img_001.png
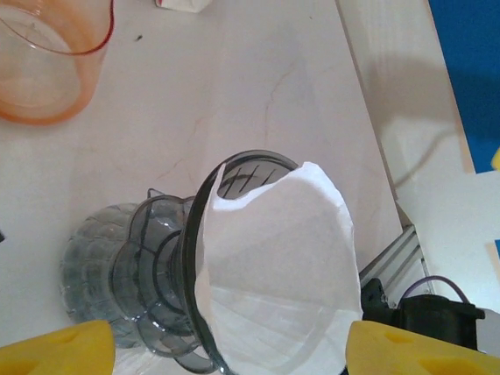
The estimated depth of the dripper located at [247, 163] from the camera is 15.6 centimeters.
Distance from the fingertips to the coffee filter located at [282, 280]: 8.7 centimeters.
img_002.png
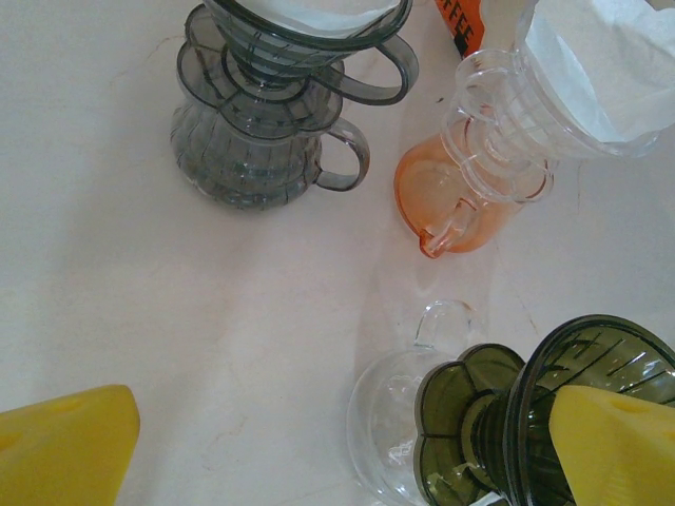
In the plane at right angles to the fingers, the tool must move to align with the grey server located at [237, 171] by 6.8 centimeters left and 0.3 centimeters up.
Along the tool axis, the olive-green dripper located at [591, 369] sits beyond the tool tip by 7.6 centimeters.
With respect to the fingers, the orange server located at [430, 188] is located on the right.
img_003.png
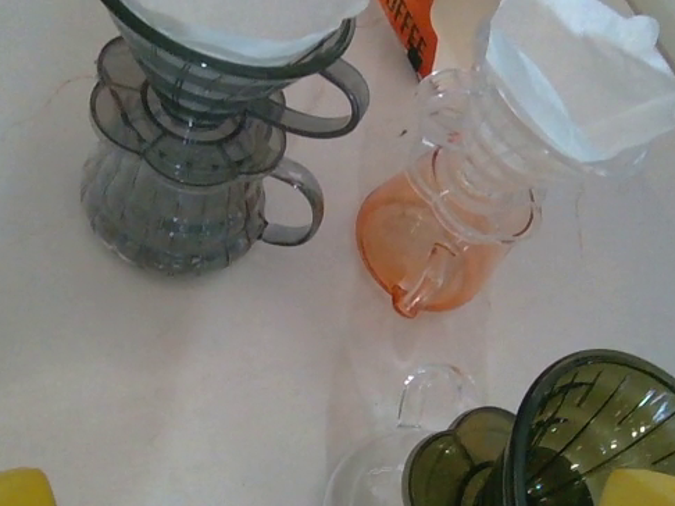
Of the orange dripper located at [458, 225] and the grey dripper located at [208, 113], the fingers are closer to the grey dripper.
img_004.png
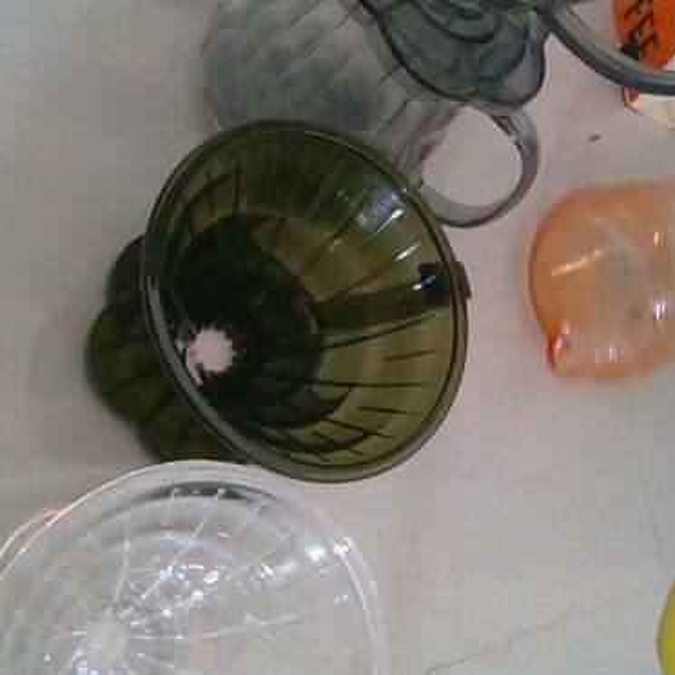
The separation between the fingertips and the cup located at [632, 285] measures 26.5 centimeters.
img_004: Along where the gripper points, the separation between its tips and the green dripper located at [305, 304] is 17.0 centimeters.
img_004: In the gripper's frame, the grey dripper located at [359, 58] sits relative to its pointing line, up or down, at 5.7 centimeters up.
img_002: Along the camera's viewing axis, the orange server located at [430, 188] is 33.4 centimeters out.
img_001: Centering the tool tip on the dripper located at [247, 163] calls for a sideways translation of 0.8 centimeters right.
